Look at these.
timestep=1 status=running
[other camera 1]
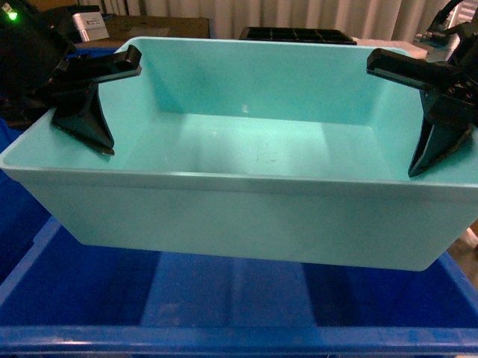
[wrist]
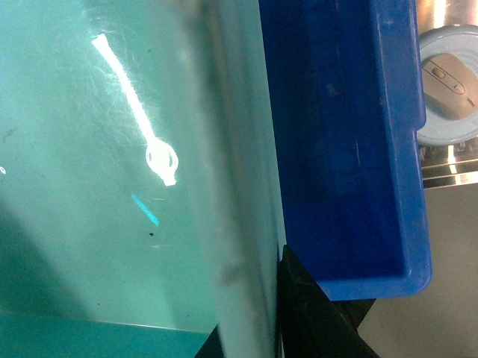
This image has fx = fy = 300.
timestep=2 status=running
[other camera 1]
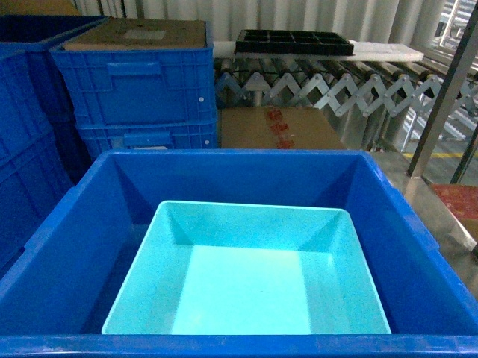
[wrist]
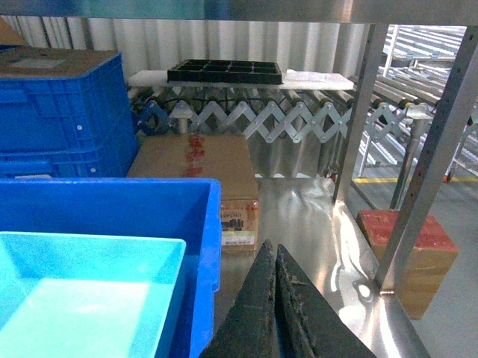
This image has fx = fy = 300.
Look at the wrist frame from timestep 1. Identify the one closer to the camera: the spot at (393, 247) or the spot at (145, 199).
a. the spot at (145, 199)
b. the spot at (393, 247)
a
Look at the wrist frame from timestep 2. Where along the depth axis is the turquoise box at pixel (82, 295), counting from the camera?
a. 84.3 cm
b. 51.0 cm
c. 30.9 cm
b
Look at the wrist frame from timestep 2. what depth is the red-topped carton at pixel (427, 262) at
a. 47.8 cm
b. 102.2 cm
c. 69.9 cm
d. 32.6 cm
b
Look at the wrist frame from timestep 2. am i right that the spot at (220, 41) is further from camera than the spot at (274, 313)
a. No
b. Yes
b
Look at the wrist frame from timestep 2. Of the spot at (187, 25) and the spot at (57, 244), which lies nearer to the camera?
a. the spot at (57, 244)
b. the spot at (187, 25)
a
